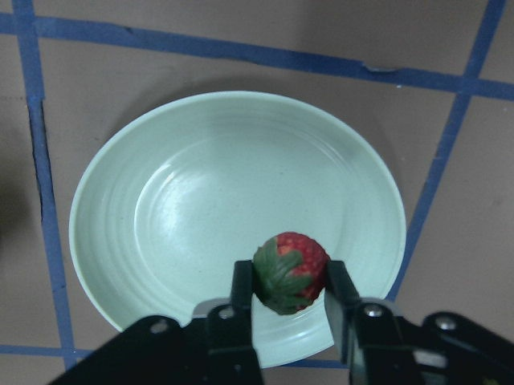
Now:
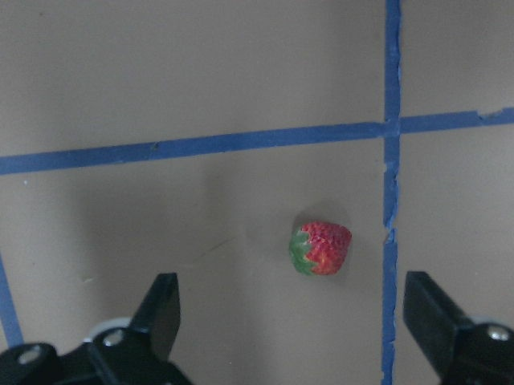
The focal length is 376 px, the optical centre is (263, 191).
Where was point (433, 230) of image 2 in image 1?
out of view
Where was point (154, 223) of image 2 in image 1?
out of view
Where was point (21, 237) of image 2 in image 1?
[469, 156]
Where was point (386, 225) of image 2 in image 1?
out of view
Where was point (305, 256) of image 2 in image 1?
out of view
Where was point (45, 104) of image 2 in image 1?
out of view
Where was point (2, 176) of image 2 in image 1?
[491, 97]
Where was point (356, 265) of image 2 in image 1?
out of view
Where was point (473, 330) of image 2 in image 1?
on the gripper
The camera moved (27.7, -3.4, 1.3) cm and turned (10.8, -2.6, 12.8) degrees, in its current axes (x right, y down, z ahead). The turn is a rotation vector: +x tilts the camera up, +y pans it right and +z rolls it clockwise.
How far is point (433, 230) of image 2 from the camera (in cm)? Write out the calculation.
Same point in image 1: out of view, so can't triangulate
Estimated depth: about 24.7 cm
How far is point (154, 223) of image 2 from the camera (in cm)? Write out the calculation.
Same point in image 1: out of view, so can't triangulate
Estimated depth: about 22.4 cm
